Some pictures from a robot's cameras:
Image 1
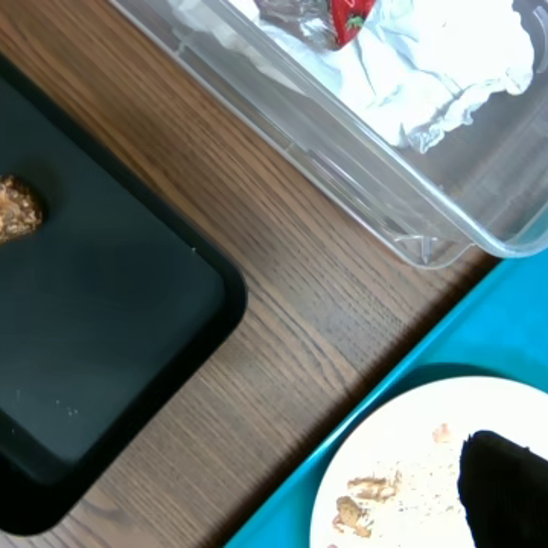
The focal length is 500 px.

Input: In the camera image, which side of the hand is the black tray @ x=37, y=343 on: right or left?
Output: Left
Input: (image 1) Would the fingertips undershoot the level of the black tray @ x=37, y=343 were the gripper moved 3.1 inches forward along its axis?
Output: Yep
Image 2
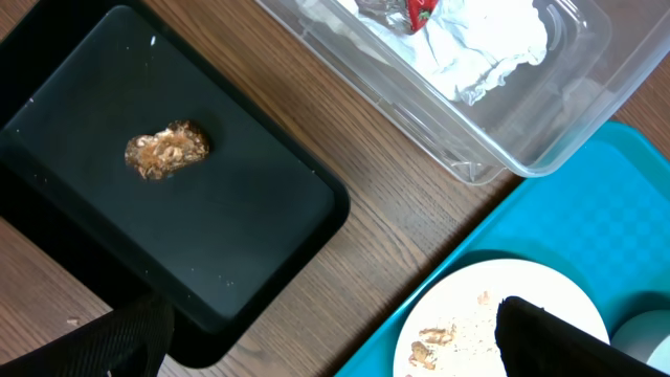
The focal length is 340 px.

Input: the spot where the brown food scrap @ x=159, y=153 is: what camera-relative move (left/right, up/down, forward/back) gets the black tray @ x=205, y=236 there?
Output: 1.1 inches left; 2.7 inches up; 0.9 inches back
